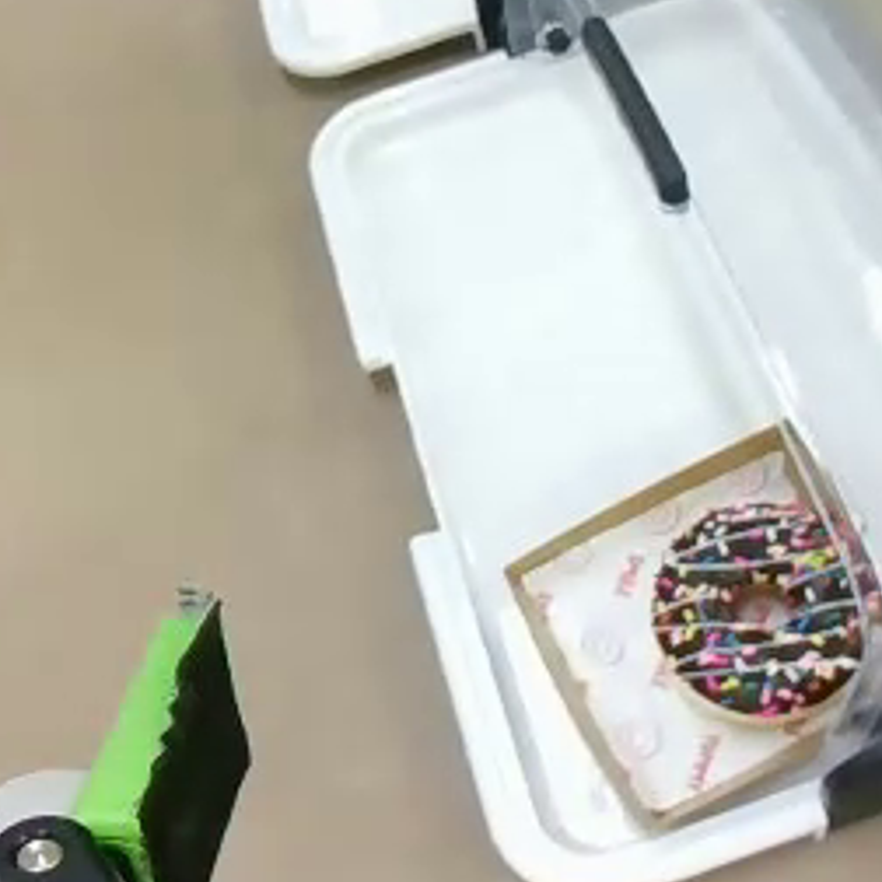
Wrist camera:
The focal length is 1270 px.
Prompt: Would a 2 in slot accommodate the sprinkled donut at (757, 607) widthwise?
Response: Nope

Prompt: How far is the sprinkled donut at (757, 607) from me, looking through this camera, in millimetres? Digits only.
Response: 503

